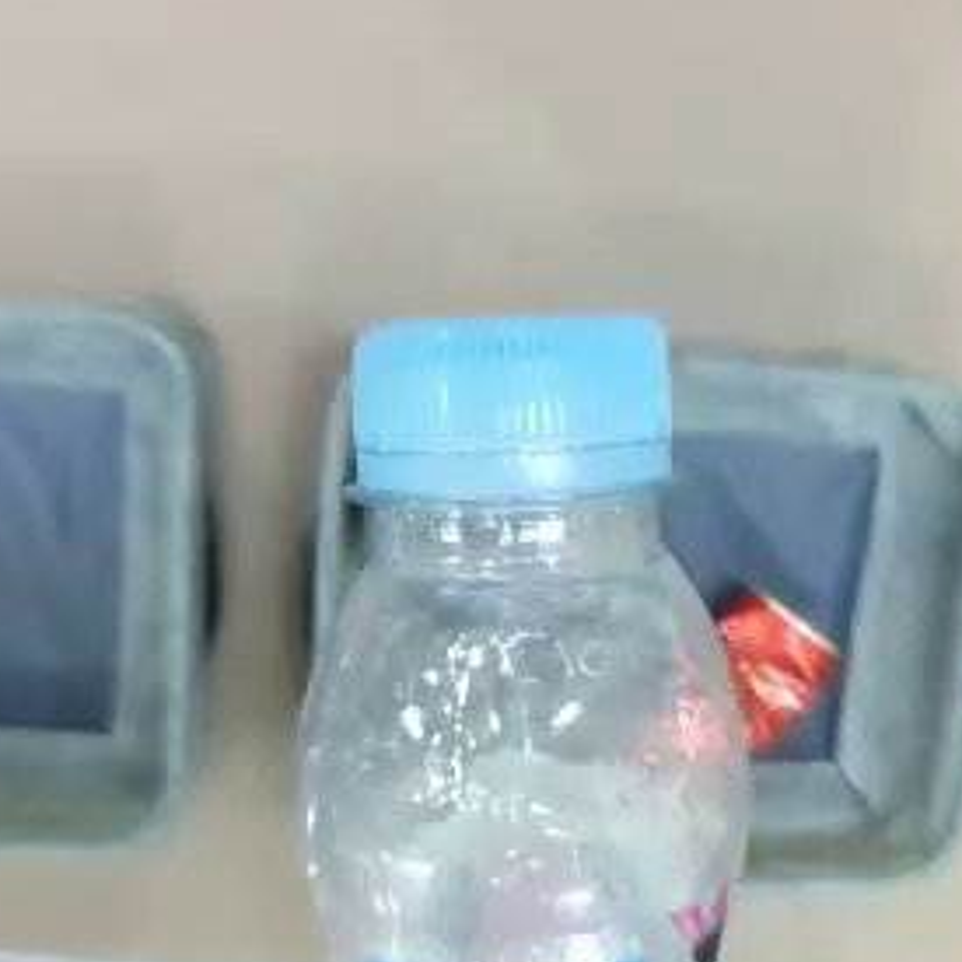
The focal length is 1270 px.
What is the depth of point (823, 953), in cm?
62.0
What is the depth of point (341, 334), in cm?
54.1
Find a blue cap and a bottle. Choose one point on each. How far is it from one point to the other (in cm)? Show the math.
Blue cap: at (515, 404), depth: about 10.3 cm
Bottle: at (526, 813), depth: about 10.0 cm
Offset in the image plane: about 3.3 cm
Depth offset = 10.3 - 10.0 = 0.3 cm
Straight-line distance = sqrt(offset in the image plane^2 + depth offset^2) = sqrt(3.3^2 + 0.3^2) = 3.3 cm
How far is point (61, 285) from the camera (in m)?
0.529
